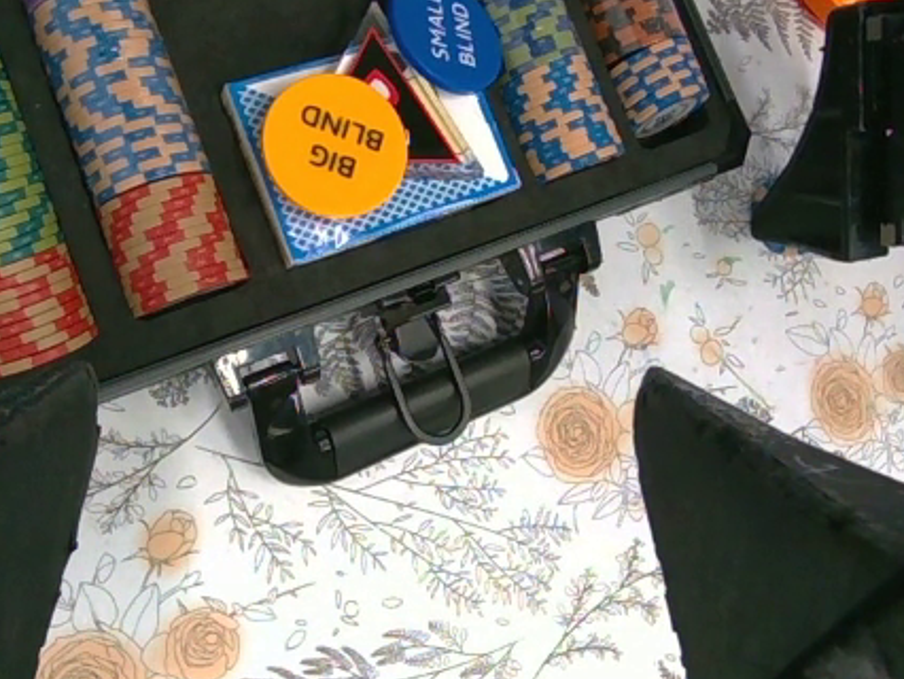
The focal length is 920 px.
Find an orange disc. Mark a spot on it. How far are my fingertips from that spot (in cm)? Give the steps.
Where the fingertips would meet: pixel (358, 386), depth ≈ 14.9 cm
Orange disc: pixel (332, 134), depth ≈ 29.6 cm
Ahead = object depth − fingertip depth = 29.6 − 14.9 = 14.7 cm
Right of the fingertips ≈ -1.1 cm
Down from the fingertips ≈ -6.3 cm
Straight-line distance = √(ahead² + right² + down²) = √(14.7² + (-1.1)² + (-6.3)²) = 16.0 cm
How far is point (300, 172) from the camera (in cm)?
29.1
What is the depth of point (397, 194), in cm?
31.4
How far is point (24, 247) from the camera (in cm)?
27.0
